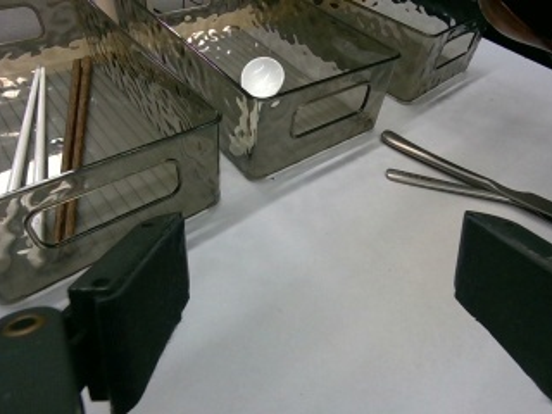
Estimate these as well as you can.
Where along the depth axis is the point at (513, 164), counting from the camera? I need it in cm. About 35.0 cm.
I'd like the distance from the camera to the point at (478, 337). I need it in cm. Estimated at 22.8 cm.
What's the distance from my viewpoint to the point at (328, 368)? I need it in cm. Approximately 21.0 cm.
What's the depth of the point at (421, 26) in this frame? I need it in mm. Maybe 488 mm.
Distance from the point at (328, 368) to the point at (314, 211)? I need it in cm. Estimated: 11.8 cm.
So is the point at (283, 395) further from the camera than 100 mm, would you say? Yes
